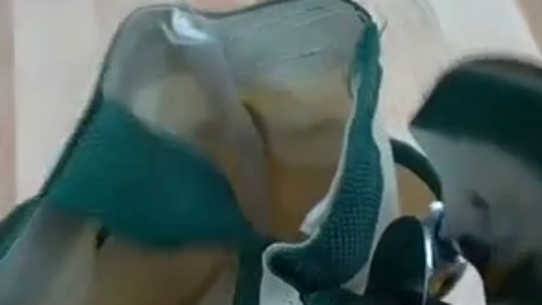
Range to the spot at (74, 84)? approx. 32.2 centimetres
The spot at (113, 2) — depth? approx. 34.8 centimetres
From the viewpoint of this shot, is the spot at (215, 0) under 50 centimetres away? yes
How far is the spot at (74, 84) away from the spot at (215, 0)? approx. 8.5 centimetres
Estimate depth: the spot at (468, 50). approx. 30.0 centimetres
